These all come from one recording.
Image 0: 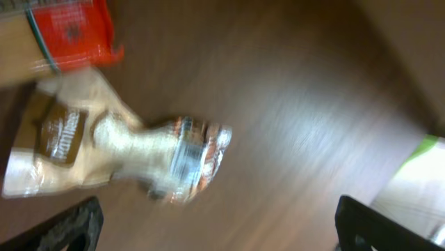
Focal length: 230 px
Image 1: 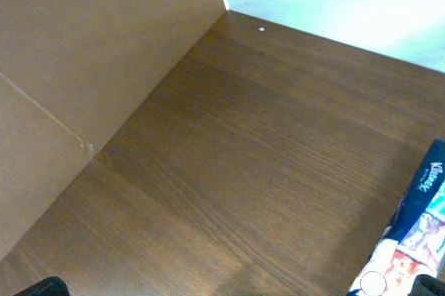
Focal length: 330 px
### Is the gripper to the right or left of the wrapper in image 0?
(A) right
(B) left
(A) right

